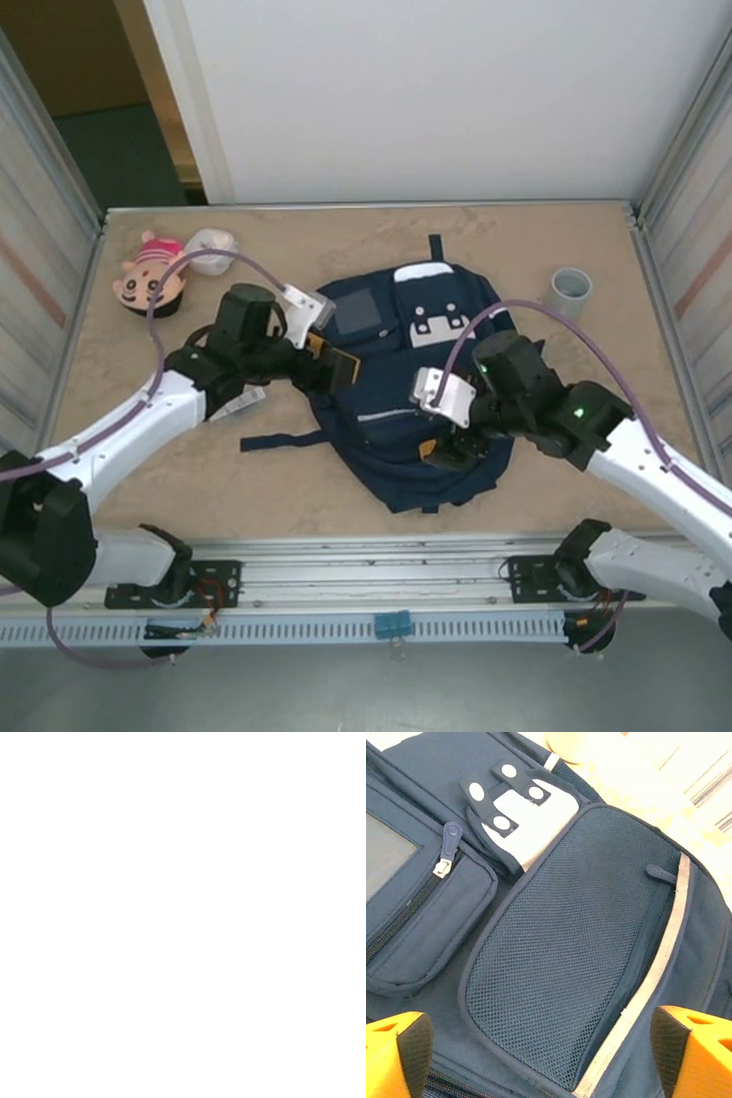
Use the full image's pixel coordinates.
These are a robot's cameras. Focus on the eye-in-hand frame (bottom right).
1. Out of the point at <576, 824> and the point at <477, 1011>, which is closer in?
the point at <477, 1011>
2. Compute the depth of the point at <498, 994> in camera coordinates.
0.164 metres
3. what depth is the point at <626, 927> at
0.218 metres
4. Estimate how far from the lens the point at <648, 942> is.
0.220 metres
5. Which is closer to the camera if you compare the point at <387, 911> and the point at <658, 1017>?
the point at <658, 1017>
